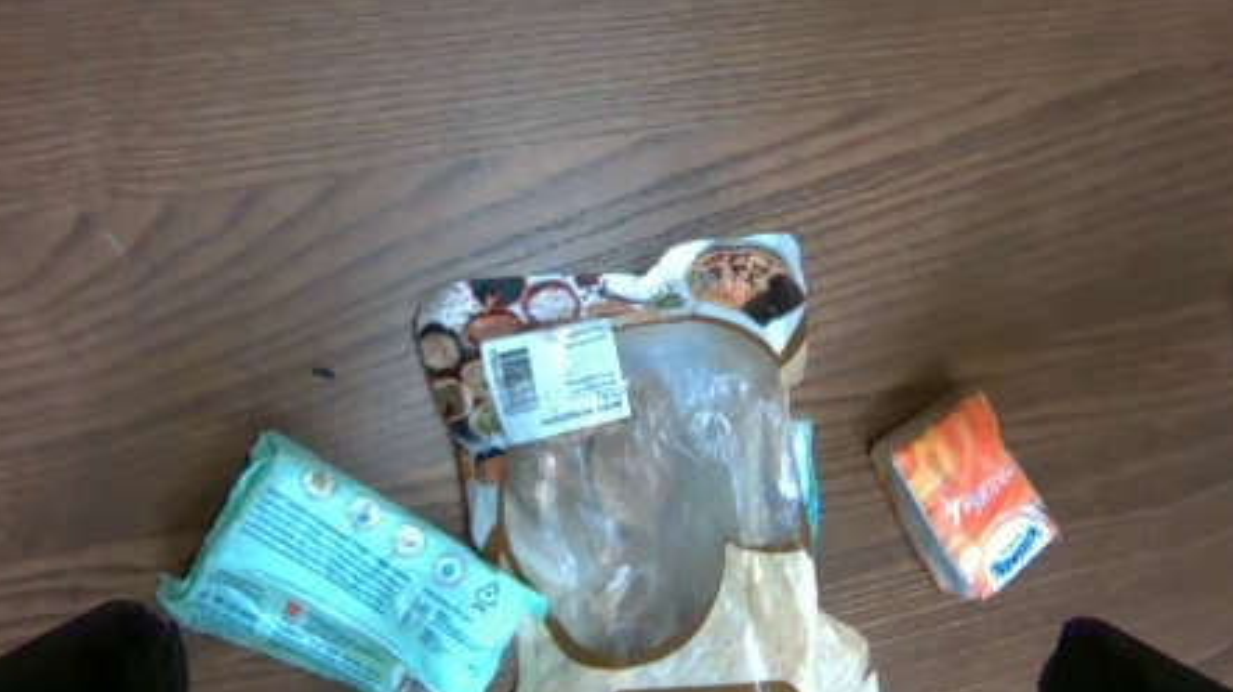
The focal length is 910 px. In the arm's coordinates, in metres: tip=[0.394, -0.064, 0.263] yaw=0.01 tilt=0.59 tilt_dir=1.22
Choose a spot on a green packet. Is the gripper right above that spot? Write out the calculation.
Green packet: pixel (333, 584)
Spot straight below the gripper: (441, 484)
Offset right in the image ≈ -0.038 m
Offset up in the image ≈ -0.034 m
Image right, in the arm's axes = (cos(yaw), sin(yaw)) = (cos(0.01), sin(0.01)) = (1.000, 0.010)
Image up, in the arm's axes = (-sin(yaw), cos(yaw)) = (-0.010, 1.000)
Move = offset right · image right + offset up · image up = -0.038 · (1.000, 0.010) + (-0.034) · (-0.010, 1.000) = (-0.038, -0.034) m
Target = tip + move = (0.394, -0.064) + (-0.038, -0.034) = (0.356, -0.098) m
Length of the move = √((-0.038)² + (-0.034)²) = 0.051 m
Lined up (within 0.02 m)? 0.051 ≥ 0.02, so no
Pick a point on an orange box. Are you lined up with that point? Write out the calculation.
Orange box: pixel (972, 512)
Spot straight below the gripper: (441, 484)
Offset right in the image ≈ 0.217 m
Offset up in the image ≈ -0.011 m
Image right, in the arm's axes = (cos(yaw), sin(yaw)) = (cos(0.01), sin(0.01)) = (1.000, 0.010)
Image up, in the arm's axes = (-sin(yaw), cos(yaw)) = (-0.010, 1.000)
Move = offset right · image right + offset up · image up = 0.217 · (1.000, 0.010) + (-0.011) · (-0.010, 1.000) = (0.217, -0.009) m
Target = tip + move = (0.394, -0.064) + (0.217, -0.009) = (0.611, -0.073) m
Length of the move = √(0.217² + (-0.009)²) = 0.217 m
Lined up (within 0.02 m)? 0.217 ≥ 0.02, so no
